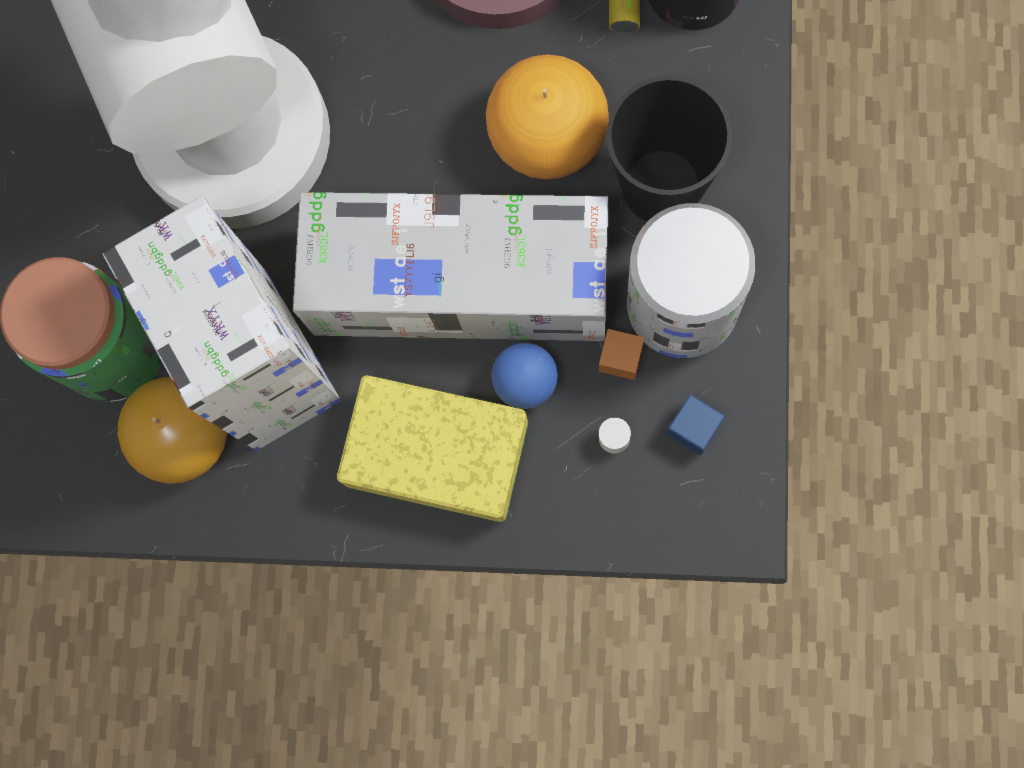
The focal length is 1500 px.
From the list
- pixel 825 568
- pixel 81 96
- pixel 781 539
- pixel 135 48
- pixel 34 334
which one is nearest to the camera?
pixel 135 48

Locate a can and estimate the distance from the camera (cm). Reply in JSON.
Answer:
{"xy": [688, 279], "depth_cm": 88.5}

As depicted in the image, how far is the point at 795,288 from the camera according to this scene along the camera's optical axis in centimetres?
184.1

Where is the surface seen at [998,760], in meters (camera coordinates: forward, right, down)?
(1.726, 0.561, 0.434)

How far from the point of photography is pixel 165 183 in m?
0.994

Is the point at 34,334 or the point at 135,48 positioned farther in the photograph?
the point at 34,334

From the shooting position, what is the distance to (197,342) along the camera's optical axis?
831 mm

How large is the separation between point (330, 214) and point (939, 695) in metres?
1.111

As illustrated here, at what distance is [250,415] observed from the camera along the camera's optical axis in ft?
2.978

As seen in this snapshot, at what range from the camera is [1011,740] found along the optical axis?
5.674 feet

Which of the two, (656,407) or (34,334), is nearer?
(34,334)

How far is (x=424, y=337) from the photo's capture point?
1.000 meters

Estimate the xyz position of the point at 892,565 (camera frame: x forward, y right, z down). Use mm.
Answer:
(1773, 450, 215)

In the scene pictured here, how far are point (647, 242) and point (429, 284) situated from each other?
0.458 feet

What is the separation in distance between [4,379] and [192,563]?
83.9 centimetres

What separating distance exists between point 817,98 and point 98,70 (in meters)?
1.247

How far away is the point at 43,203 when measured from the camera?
3.390ft

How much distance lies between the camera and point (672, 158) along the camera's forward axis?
1010mm

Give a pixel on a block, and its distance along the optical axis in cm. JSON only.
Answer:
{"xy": [621, 354], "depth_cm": 96.7}
